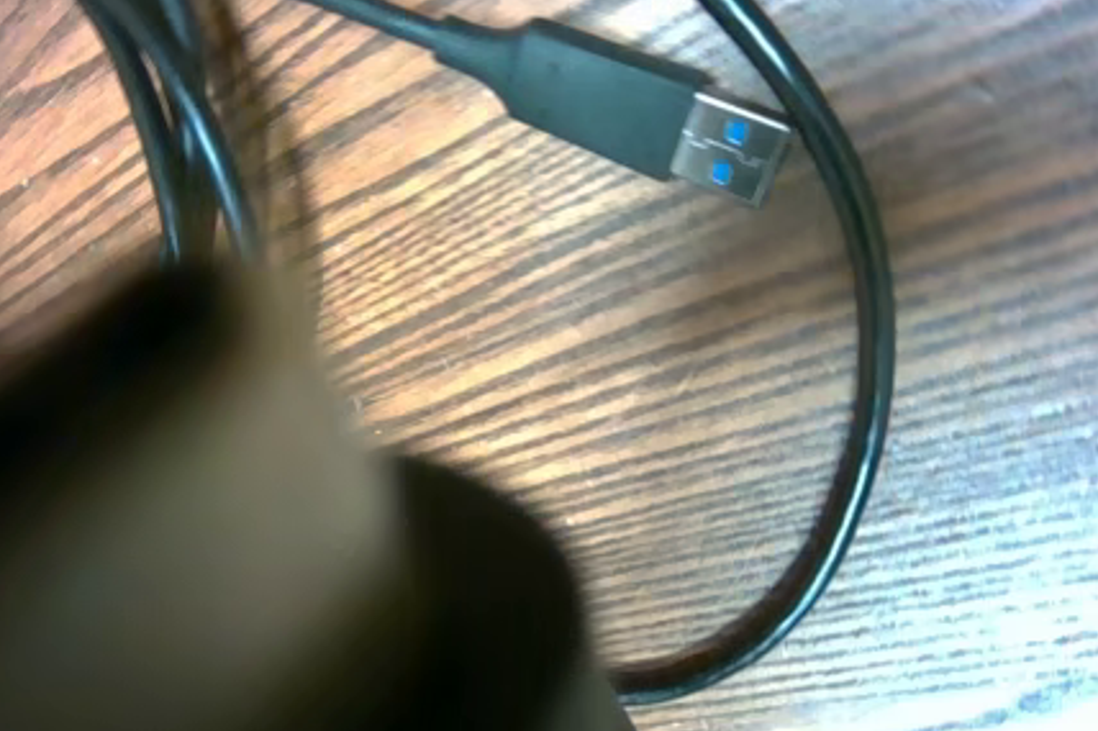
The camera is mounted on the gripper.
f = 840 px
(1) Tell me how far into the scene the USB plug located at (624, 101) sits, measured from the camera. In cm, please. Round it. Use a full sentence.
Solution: The distance from the camera to the USB plug located at (624, 101) is 12 cm.
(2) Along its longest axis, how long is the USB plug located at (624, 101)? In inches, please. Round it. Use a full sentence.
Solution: The maximum extent of the USB plug located at (624, 101) is roughly 2 in.
